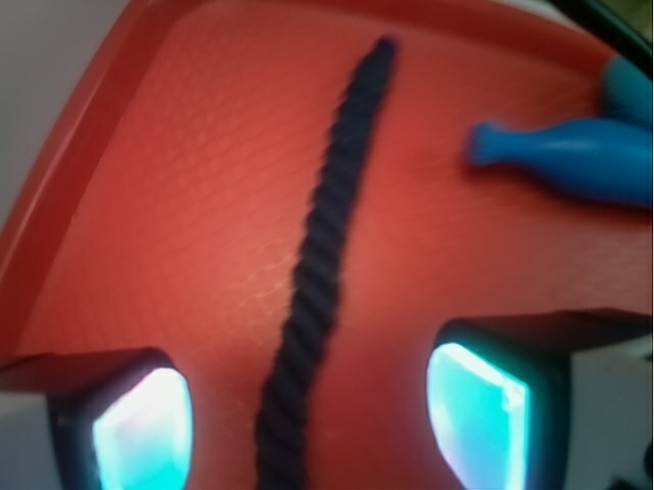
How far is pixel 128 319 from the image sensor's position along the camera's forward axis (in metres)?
0.128

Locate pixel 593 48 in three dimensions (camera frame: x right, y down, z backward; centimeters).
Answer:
(13.3, -9.5, -14.0)

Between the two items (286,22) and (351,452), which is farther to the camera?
(286,22)

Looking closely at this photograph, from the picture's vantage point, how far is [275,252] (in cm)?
13.3

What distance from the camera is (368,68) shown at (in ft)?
0.495

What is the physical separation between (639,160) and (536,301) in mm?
69

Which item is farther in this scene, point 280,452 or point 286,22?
point 286,22

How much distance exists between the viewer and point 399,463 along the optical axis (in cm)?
11.4

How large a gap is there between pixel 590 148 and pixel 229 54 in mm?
160

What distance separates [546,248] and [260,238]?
11.5 cm

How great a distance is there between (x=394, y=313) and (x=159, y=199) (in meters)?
0.106

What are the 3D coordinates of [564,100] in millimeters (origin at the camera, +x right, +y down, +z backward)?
(118, -69, -146)

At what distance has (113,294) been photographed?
0.131 metres

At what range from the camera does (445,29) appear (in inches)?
6.05

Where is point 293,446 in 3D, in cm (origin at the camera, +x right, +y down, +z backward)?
(-0.6, 6.9, -11.6)

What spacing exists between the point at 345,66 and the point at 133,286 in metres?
0.133

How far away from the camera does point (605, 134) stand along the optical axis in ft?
0.395

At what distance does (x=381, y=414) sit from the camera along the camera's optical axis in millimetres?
118

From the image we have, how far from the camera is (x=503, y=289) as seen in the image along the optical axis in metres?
0.128

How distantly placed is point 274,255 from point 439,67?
0.116 m
